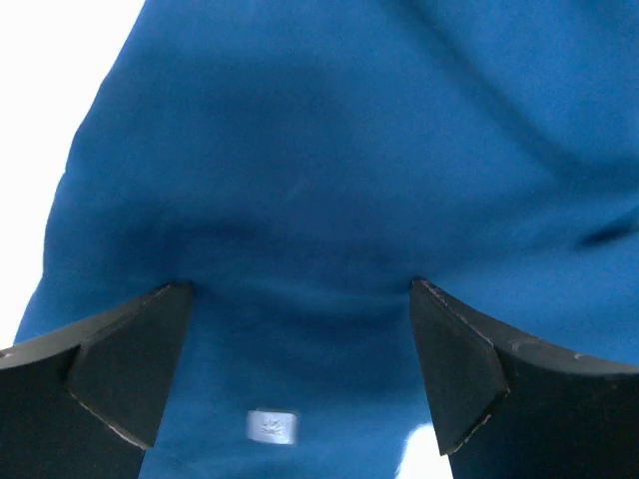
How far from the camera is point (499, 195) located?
0.441 ft

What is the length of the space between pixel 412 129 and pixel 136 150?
90 mm

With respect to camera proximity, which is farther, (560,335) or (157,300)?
(560,335)

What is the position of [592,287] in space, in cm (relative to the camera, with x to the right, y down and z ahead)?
(11.0, 1.9, 15.4)

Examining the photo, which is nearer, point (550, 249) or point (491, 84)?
point (491, 84)

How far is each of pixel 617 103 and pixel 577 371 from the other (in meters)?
0.109

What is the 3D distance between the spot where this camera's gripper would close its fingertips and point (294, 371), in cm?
3.9

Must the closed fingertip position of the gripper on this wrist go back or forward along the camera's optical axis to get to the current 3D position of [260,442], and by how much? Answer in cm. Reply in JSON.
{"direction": "forward", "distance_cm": 2.4}

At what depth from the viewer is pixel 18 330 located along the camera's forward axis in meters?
0.149

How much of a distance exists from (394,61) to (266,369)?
0.125 meters

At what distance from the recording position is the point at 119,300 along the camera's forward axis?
146 millimetres

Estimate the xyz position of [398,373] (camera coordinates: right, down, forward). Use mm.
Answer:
(35, 56, 163)

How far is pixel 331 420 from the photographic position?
6.71 inches

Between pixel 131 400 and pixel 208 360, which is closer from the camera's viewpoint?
pixel 131 400

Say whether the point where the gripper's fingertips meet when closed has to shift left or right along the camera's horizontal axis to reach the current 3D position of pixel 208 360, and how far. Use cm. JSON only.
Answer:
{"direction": "left", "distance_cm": 3.9}

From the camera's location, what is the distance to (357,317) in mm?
154

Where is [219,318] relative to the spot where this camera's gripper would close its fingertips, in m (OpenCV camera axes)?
(-0.033, 0.014, 0.004)

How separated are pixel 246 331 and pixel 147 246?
0.050 meters

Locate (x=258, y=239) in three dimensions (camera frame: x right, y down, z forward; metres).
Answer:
(-0.020, -0.001, 0.138)

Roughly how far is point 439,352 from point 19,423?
3.90 inches

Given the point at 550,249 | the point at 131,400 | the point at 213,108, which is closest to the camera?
the point at 131,400

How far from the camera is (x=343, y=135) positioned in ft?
0.413

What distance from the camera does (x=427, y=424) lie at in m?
0.176

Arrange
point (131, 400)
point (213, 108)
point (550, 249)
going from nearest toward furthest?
point (131, 400) → point (213, 108) → point (550, 249)

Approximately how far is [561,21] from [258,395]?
0.566 ft

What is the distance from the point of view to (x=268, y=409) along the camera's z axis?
0.167m

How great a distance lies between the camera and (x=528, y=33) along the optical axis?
0.118 meters
